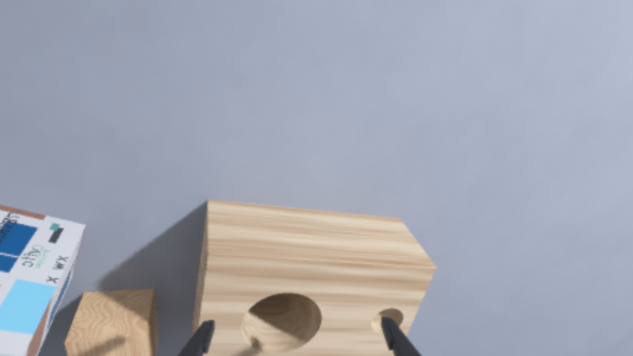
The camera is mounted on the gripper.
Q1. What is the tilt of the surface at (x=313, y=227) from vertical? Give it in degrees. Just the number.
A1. 0

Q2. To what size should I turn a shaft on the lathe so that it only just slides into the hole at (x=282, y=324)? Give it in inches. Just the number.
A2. 1.7

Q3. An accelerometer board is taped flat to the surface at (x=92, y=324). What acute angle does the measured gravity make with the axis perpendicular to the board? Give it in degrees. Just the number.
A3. 90

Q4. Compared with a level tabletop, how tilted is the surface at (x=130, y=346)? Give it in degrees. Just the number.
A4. 0

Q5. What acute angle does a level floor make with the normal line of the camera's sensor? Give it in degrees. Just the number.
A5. 61

